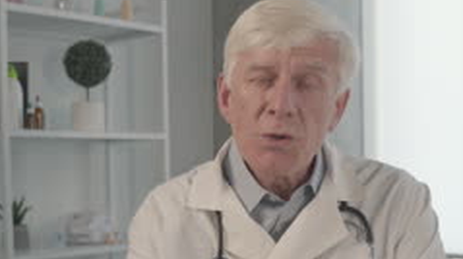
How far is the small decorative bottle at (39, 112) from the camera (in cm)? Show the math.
Endpoints: (39, 95), (39, 129)
True size ≈ 12.0 cm
Size in the image = 129 - 95 = 34 px
Focal length ≈ 810 px
Depth = focal length × true size / size in the image = 810 × 12.0 / 34 = 285.9 cm
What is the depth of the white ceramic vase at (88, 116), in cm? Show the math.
Endpoints: (72, 117), (105, 117)
True size ≈ 12.1 cm
Size in the image = 105 - 72 = 33 px
Depth = focal length × true size / size in the image = 810 × 12.1 / 33 = 297.0 cm
